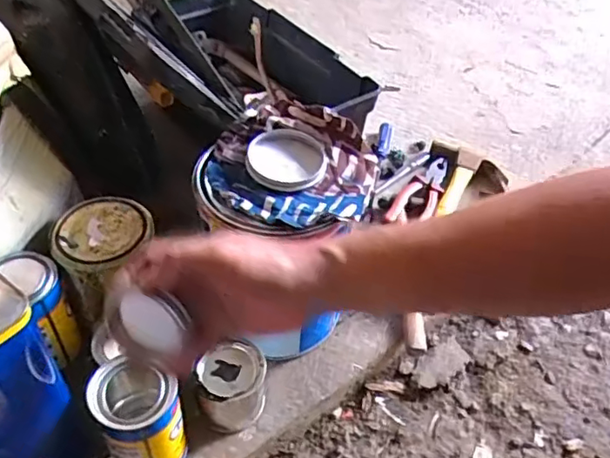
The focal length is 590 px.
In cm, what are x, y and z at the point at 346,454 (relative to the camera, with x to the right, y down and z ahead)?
(4.6, 25.1, 65.2)

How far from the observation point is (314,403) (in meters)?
0.643

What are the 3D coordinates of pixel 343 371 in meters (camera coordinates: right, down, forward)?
(0.044, 0.163, 0.672)

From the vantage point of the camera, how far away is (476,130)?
1009 mm

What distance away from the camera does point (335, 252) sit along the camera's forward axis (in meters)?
0.408

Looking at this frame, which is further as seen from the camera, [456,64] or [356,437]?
[456,64]

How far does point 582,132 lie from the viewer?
101.7cm

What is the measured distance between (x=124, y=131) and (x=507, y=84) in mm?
729

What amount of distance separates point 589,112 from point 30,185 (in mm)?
929

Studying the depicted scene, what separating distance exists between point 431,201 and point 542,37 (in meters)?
0.615

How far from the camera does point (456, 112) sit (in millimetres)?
1040

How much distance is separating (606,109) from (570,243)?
32.23 inches

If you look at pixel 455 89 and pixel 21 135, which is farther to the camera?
pixel 455 89

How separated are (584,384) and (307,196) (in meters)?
0.465

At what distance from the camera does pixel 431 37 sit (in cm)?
124.7

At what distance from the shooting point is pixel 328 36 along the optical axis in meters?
1.238

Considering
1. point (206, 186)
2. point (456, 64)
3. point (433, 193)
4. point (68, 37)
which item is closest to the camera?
point (206, 186)

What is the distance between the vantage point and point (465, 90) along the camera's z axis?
1.098m

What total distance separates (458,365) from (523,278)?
36.6 centimetres

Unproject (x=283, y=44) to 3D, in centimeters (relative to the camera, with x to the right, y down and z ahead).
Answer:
(-3.5, -29.4, 93.6)

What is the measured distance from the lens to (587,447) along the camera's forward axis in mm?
692

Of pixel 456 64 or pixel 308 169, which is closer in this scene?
pixel 308 169

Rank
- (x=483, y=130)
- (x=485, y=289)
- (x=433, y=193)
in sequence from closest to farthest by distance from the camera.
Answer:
(x=485, y=289) < (x=433, y=193) < (x=483, y=130)
